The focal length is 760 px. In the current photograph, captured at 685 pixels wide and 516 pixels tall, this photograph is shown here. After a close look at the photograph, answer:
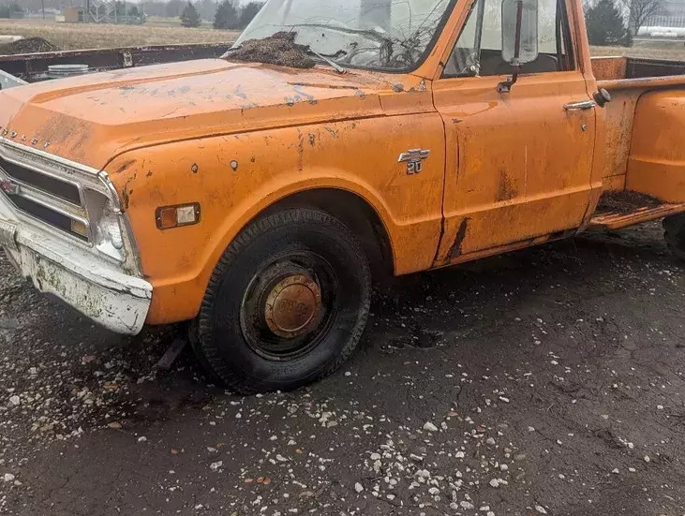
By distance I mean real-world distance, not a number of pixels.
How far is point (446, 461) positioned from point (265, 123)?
1.59 metres

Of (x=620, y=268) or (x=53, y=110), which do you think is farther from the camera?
(x=620, y=268)

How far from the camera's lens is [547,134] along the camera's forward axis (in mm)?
4135

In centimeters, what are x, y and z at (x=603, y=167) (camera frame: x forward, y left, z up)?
(468, -163, 57)

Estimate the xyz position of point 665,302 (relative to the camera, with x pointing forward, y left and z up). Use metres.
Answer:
(4.83, -2.05, -0.28)

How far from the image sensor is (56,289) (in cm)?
322

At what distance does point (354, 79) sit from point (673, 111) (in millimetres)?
2389

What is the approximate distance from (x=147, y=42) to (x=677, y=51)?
2789 centimetres

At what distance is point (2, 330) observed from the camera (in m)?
4.12

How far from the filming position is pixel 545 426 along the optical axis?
3421 mm

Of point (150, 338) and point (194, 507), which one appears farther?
point (150, 338)

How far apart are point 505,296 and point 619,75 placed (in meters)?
3.08

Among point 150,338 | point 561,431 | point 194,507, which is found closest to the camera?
point 194,507

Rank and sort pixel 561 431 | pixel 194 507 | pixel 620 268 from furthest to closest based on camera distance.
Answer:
pixel 620 268 → pixel 561 431 → pixel 194 507

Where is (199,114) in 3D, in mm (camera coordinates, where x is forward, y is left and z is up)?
(3074, 590, 592)

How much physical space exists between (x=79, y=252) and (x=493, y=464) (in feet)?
6.26

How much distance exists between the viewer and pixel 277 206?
3.29 meters

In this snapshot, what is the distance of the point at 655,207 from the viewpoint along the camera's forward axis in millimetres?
4903

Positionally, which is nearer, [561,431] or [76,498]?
[76,498]

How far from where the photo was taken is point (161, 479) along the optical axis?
2986 millimetres

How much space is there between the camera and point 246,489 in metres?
2.95

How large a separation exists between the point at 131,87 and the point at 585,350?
2723mm

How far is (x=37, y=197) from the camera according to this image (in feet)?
11.0
